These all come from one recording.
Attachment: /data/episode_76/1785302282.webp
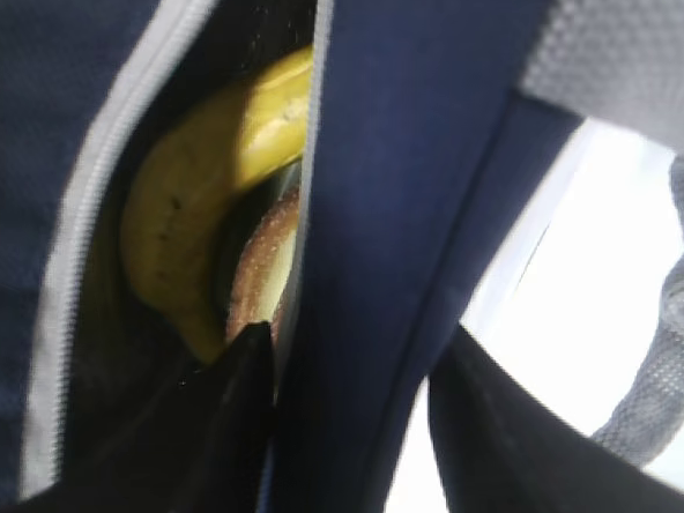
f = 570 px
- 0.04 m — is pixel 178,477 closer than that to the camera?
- No.
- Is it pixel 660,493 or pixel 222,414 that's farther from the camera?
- Pixel 222,414.
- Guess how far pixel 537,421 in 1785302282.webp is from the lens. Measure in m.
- 0.081 m.
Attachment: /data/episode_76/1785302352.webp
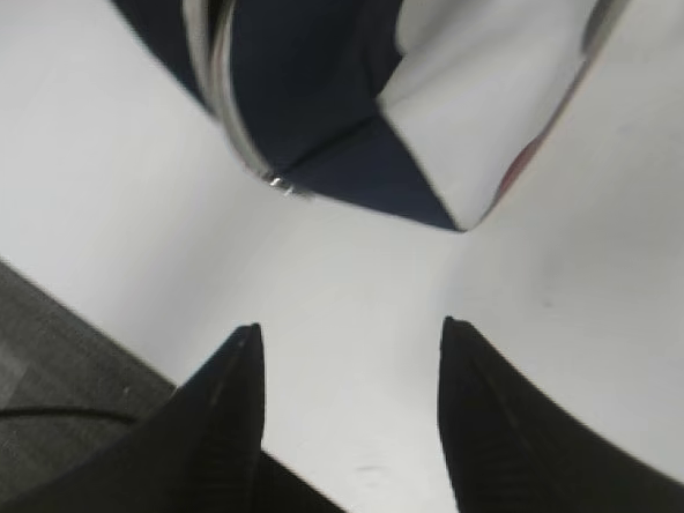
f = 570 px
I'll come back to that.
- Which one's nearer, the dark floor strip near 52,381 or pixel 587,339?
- Pixel 587,339.
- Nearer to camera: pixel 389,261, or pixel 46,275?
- Pixel 389,261.
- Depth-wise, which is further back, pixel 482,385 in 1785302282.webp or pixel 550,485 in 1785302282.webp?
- Pixel 482,385 in 1785302282.webp.
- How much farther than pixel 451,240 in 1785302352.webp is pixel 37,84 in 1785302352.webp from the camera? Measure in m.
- 0.101 m.
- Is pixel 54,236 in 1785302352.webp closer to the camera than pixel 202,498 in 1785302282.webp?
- No.
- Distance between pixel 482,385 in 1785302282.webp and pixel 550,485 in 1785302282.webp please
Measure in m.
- 0.026 m.
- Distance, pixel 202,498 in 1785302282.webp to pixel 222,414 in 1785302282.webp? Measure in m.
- 0.017 m.
